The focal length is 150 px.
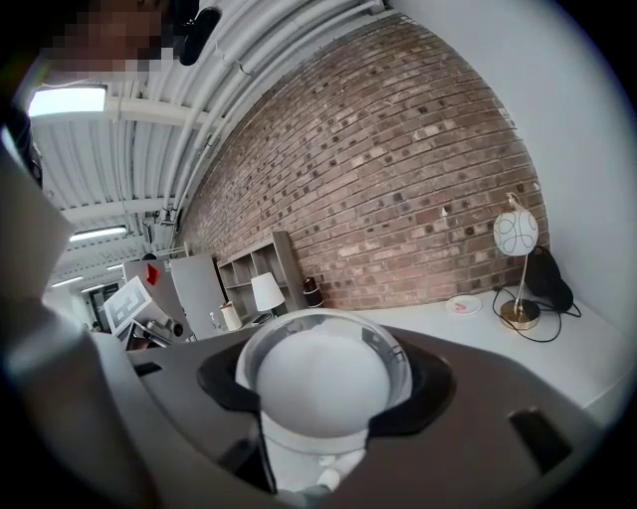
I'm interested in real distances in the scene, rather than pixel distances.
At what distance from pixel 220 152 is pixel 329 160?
1.440 metres

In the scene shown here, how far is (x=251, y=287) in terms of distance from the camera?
1.252 metres

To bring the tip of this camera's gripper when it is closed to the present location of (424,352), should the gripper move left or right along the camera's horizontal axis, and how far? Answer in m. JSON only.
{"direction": "right", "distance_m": 0.059}

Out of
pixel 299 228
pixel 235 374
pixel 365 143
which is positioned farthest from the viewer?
pixel 299 228

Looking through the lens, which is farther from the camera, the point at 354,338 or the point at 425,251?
the point at 425,251

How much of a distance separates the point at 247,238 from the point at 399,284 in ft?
3.937

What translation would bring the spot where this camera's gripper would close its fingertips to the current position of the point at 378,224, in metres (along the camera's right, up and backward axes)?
(0.280, 0.188, -0.575)

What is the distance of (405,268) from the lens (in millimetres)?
653

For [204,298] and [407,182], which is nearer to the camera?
[407,182]

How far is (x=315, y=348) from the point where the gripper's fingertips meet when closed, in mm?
19

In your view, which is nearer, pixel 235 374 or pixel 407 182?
pixel 235 374

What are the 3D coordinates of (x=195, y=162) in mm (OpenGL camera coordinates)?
(-1517, 1092, -1341)

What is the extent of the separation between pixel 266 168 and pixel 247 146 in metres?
0.383

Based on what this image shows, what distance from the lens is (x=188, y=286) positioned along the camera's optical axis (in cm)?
130.0

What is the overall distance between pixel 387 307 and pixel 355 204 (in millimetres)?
561

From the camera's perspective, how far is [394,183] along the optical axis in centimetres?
60.8

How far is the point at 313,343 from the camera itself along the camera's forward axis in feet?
0.312

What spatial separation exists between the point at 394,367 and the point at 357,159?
81.0 centimetres

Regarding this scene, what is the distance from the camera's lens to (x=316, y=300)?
0.815 metres

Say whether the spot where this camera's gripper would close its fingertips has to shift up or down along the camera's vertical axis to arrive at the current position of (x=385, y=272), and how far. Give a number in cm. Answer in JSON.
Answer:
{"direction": "down", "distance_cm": 4.7}

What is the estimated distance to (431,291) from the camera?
0.605m

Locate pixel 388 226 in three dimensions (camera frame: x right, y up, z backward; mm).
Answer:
(314, 123, -661)

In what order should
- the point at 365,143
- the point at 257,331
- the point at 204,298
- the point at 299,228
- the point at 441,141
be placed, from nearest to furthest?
the point at 257,331, the point at 441,141, the point at 365,143, the point at 299,228, the point at 204,298

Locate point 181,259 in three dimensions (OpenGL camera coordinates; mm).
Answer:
(-1527, -81, -1299)

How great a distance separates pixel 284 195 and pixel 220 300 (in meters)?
1.471

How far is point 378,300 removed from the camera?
2.454 feet

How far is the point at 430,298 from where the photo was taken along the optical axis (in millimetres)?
610
